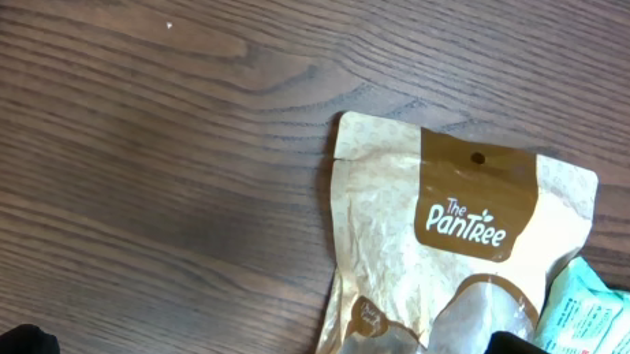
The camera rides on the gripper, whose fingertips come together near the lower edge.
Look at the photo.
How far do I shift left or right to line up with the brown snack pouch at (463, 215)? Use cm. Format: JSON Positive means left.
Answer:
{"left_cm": -10.3}
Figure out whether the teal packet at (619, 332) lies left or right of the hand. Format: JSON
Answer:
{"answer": "right"}
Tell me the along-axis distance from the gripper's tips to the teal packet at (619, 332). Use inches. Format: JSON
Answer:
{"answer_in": 4.4}
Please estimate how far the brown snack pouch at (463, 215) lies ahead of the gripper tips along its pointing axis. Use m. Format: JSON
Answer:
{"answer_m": 0.130}
